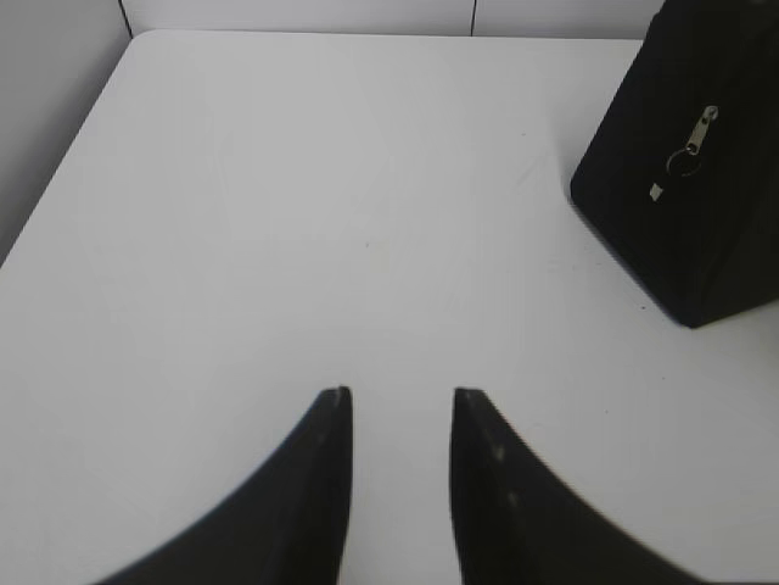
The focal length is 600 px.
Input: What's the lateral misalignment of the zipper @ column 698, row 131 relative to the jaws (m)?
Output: 0.188 meters right
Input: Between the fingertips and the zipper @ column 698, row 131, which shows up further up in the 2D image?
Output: the zipper @ column 698, row 131
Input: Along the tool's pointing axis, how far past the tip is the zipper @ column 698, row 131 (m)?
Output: about 0.286 meters
